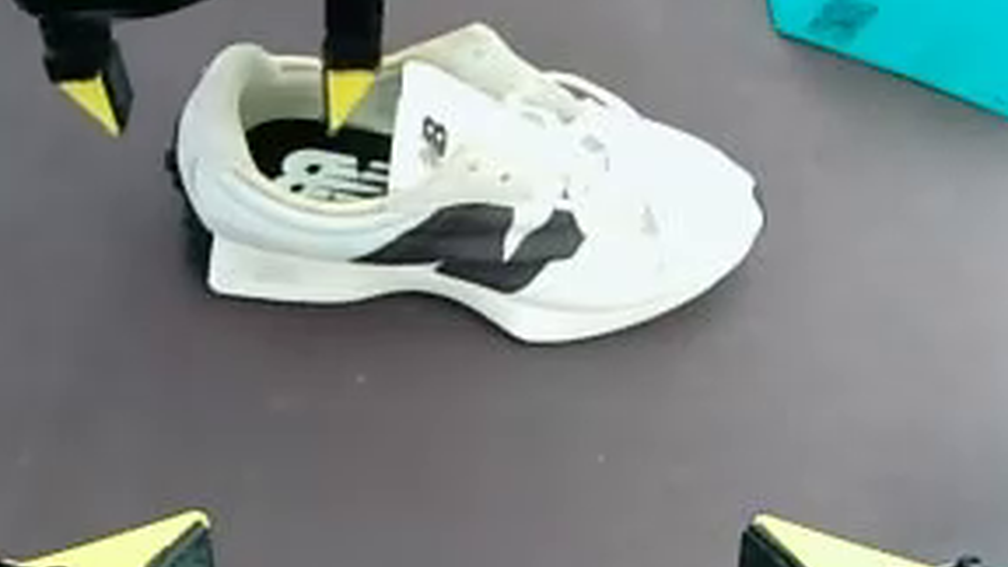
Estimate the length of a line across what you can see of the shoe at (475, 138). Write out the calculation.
Physical size ≈ 12.2 cm
Opposite edges: (451, 297), (491, 34)
Size in the image = √((491 − 451)² + (297 − 34)²) = 266 px
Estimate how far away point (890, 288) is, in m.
0.435
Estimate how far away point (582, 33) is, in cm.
46.1
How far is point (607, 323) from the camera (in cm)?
36.1
